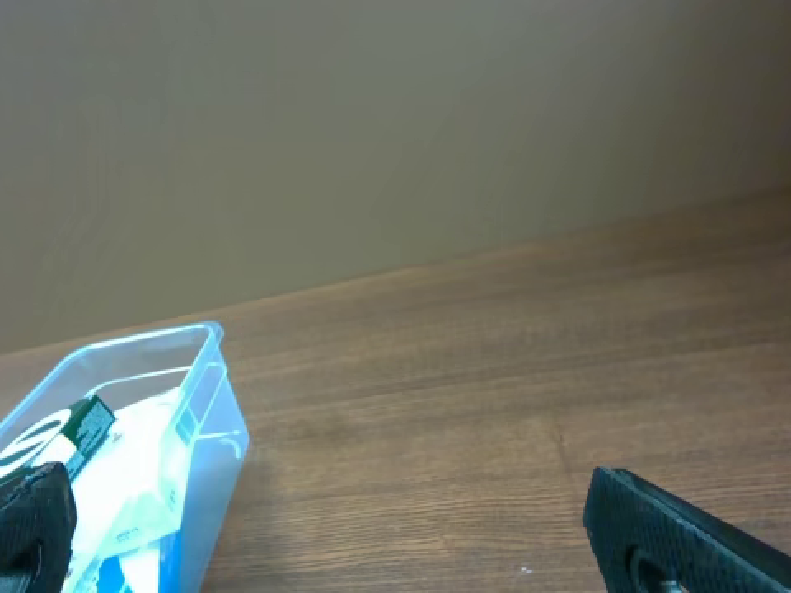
Relative to the gripper, how far over to the left or right is the container near 163,363, in centimeters? Positive means right.
-13.8

Along the approach axis, how far is the container near 163,363 ahead of the jaws, in centimeters?
27.3

